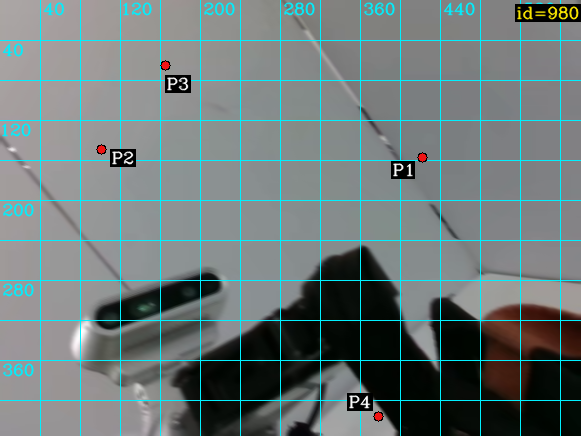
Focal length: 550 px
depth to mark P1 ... 72 cm
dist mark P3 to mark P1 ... 35 cm
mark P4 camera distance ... 65 cm
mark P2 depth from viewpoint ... 70 cm
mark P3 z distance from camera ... 71 cm
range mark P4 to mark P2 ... 47 cm
